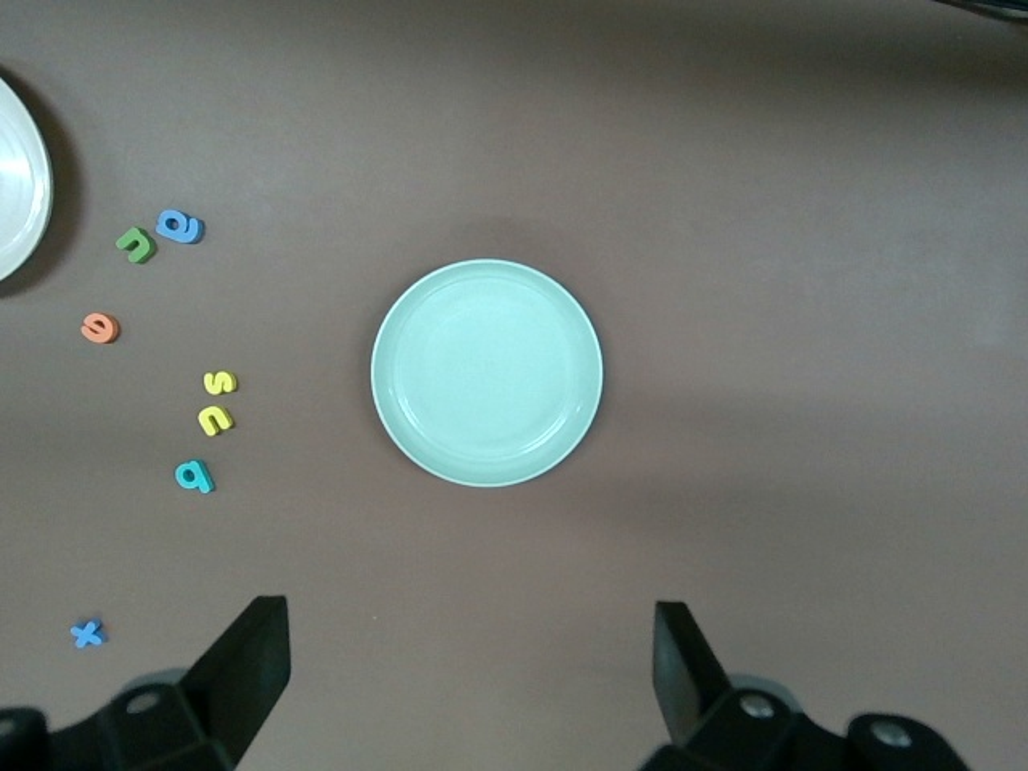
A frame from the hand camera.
Q1. How wide must the gripper open to fit around the green plate seen at <489, 373>? Round it. Write numbers in words.
A1. twenty centimetres

Q2. From the camera, how far is the green plate seen at <489, 373>? Round it. Write numbers in words.
A2. fifty-five centimetres

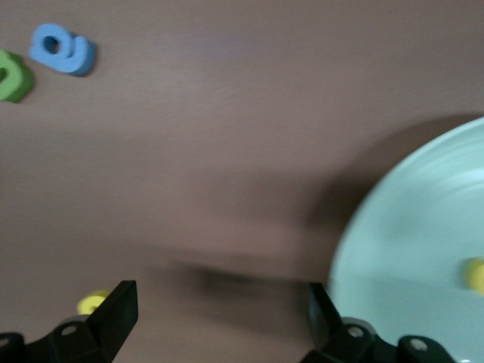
Q3. How wide must the gripper open to fit around the blue letter seen at <62, 51>? Round it. Write numbers in words.
A3. two centimetres

Q4. From the camera, how far is the green plate seen at <408, 249>? Round it. Write numbers in words.
A4. seventeen centimetres

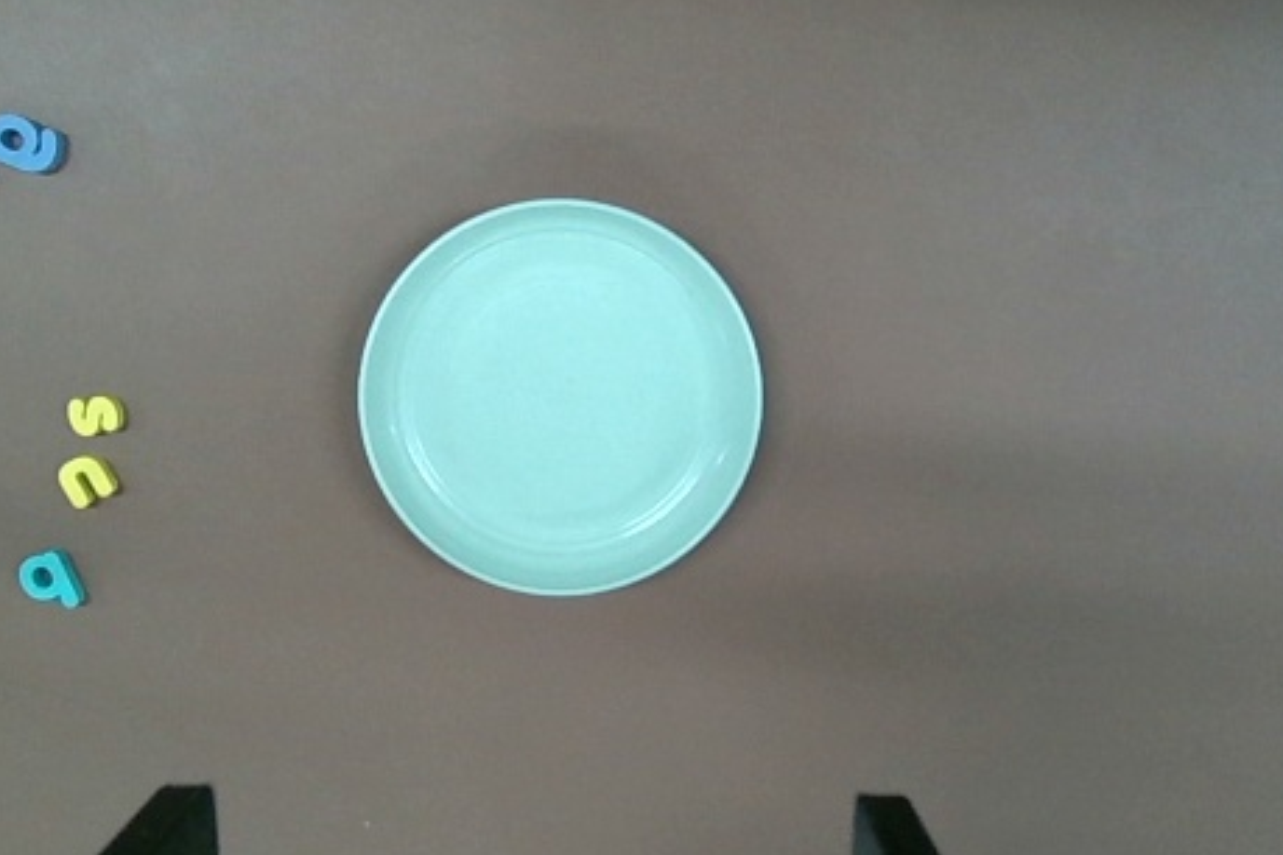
Q5. From the camera, how far is the green plate seen at <560, 400>? Round it. Write numbers in words.
A5. fifty-five centimetres

